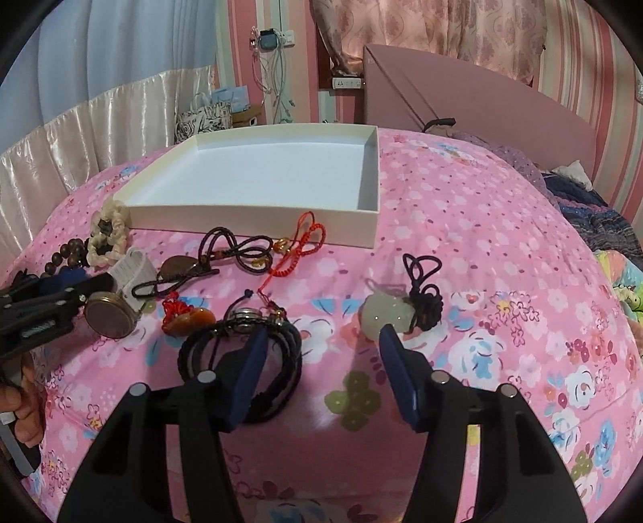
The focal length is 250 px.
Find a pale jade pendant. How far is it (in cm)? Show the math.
Pixel: (380, 309)
Edge pixels: (361, 311), (410, 325)
Apparent size = sqrt((410 - 361)^2 + (325 - 311)^2) = 51 px
Physical size ≈ 3.1 cm
Depth = focal length * physical size / apparent size = 250 * 3.1 / 51 = 15.2 cm
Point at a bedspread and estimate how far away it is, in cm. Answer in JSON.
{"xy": [532, 315], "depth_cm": 13.4}
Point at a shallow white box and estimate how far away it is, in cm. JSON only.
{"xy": [248, 180], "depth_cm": 28.4}
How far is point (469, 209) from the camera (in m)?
0.224
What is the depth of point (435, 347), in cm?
13.0
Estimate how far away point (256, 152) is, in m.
0.352
